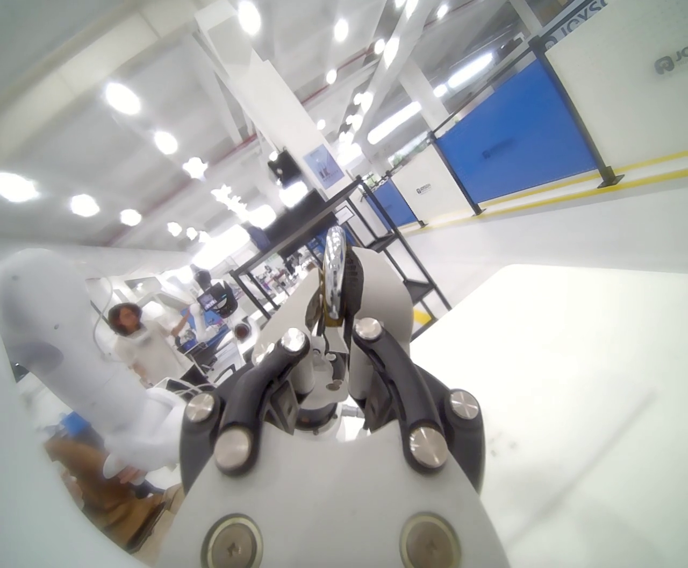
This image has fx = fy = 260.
(1) Find the distance between the surface at 487,186 and the camera. (Unit: feet)
Solution: Roughly 9.3 ft
(2) depth check: the surface at 497,94 vs the surface at 587,521, which is farther
Solution: The surface at 497,94
(3) For this image, determine the depth of the surface at 479,68. (Unit: feet)
Solution: Roughly 15.5 ft
(4) How far away from the viewer does the surface at 209,149 sit, in feet?
Solution: Roughly 13.6 ft
(5) Could you estimate how far the surface at 209,308 is from the camera, in feet?
Solution: Roughly 8.2 ft
(6) Depth to the surface at 115,262, please. (Unit: feet)
Solution: Roughly 15.4 ft
(7) Length of the straight line joining the surface at 115,262 and the surface at 209,308, in feet?
Solution: Roughly 12.0 ft
